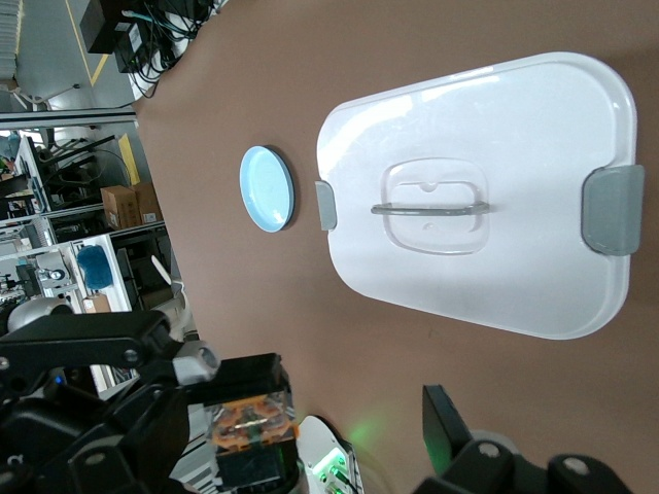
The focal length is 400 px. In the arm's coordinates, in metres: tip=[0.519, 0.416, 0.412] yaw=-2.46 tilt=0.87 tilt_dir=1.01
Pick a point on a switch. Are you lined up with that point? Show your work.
Switch: at (247, 428)
Going straight down, the gripper lands at: (549, 243)
Gap right in the picture ≈ -0.014 m
Gap up in the picture ≈ -0.014 m
Picture right, in the arm's axes = (cos(yaw), sin(yaw)) = (cos(-2.46), sin(-2.46)) = (-0.777, -0.630)
Picture up, in the arm's axes = (-sin(yaw), cos(yaw)) = (0.630, -0.777)
Move = gap right × picture right + gap up × picture up = -0.014 × (-0.777, -0.630) + (-0.014) × (0.630, -0.777) = (0.002, 0.020) m
Goal = tip + move = (0.519, 0.416) + (0.002, 0.020) = (0.521, 0.436) m
Length of the move = √(0.002² + 0.020²) = 0.02010 m
Lined up (within 0.02 m)? 0.02010 ≥ 0.02, so no
